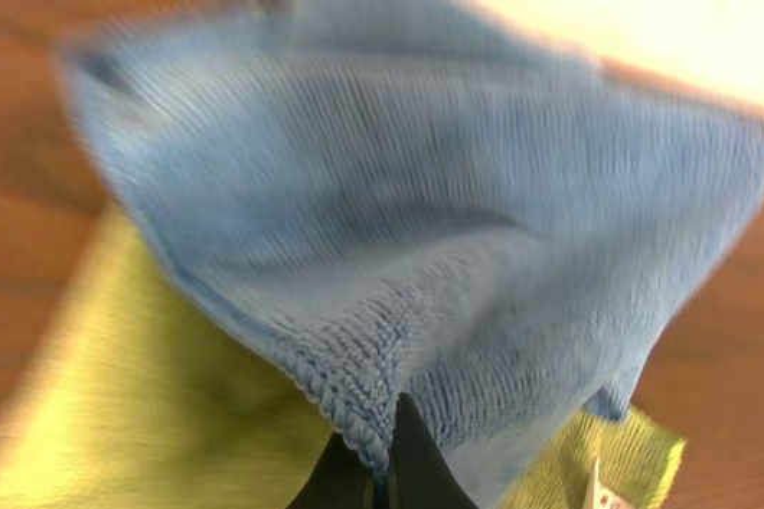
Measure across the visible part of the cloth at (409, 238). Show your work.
Real size ≈ 23.9 cm
Opposite edges: (69, 109), (660, 333)
Size in the image = √((660 − 69)² + (333 − 109)²) = 632 px
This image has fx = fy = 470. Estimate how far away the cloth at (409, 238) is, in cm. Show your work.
Distance from the camera = focal length × real size / size in the image = 470 × 23.9 / 632 = 17.8 cm
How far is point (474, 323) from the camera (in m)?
0.161
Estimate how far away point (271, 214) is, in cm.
15.2
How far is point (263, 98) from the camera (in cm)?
15.1
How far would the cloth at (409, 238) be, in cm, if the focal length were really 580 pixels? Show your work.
Distance from the camera = focal length × real size / size in the image = 580 × 23.9 / 632 = 21.9 cm
